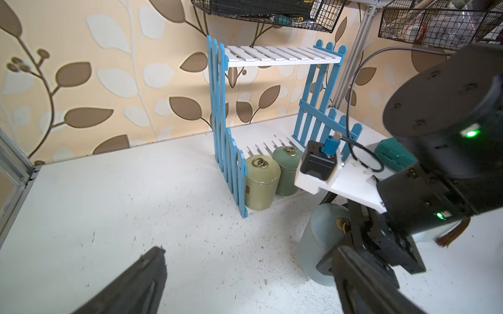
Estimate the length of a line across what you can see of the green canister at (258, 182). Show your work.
Real size ≈ 6.4 cm
Edges: (245, 182), (277, 183)
Size in the image = √((277 - 245)² + (183 - 182)²) = 32 px
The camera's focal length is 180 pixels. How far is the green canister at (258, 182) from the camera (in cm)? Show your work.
Depth = focal length × real size / size in the image = 180 × 6.4 / 32 = 36.0 cm
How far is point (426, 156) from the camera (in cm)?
14.1
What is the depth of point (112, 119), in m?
0.500
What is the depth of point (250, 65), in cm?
31.4
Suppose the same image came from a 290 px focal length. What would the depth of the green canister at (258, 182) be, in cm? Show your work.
Depth = focal length × real size / size in the image = 290 × 6.4 / 32 = 58.0 cm
